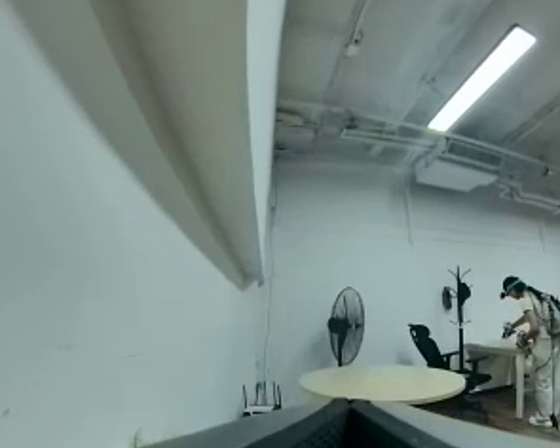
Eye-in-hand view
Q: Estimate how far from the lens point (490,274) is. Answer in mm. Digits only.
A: 3384
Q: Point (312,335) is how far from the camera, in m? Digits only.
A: 3.070
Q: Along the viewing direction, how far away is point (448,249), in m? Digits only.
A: 3.487
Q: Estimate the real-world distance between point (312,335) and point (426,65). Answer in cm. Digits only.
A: 297.9
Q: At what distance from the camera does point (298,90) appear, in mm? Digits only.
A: 2577
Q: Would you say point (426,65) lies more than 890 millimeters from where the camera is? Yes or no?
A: yes
